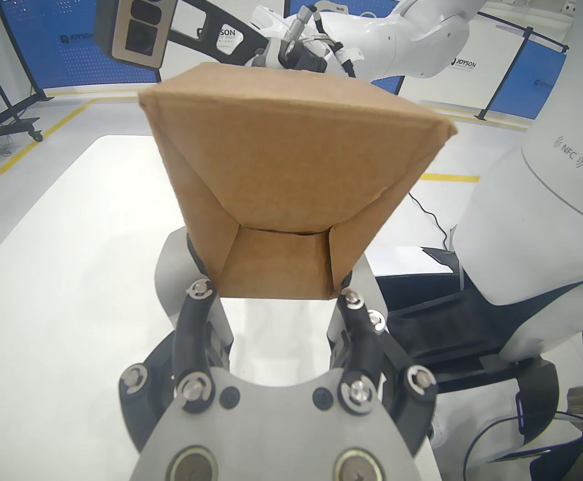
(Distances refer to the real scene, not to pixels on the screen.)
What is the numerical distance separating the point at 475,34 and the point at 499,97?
1.096 metres

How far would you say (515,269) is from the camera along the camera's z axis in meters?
0.270

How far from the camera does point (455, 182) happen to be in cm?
173.6

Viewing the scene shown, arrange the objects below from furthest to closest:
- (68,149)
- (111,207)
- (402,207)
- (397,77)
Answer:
(397,77) > (68,149) > (402,207) > (111,207)

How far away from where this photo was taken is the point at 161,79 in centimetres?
247.4

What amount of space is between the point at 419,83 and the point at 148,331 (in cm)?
387.4

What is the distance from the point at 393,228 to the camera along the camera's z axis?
1.325 metres

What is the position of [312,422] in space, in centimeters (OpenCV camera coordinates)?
(0.8, 4.4, 5.2)

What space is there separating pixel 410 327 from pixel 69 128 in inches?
117.91

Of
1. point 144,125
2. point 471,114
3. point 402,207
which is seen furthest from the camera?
point 471,114

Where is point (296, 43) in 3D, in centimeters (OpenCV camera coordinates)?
(1.5, -17.2, 17.7)

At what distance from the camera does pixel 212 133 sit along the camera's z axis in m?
0.054

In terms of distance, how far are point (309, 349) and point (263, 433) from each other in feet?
0.784

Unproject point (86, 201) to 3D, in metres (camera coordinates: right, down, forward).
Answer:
(-0.366, -0.083, 0.397)

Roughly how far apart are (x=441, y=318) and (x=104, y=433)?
2.462 feet

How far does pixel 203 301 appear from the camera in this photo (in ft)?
0.263

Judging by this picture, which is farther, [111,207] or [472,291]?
[472,291]

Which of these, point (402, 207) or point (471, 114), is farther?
point (471, 114)

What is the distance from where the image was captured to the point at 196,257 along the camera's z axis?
0.304ft

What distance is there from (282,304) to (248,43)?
284mm

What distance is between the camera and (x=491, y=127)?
9.221 feet

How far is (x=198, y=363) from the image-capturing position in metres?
0.065
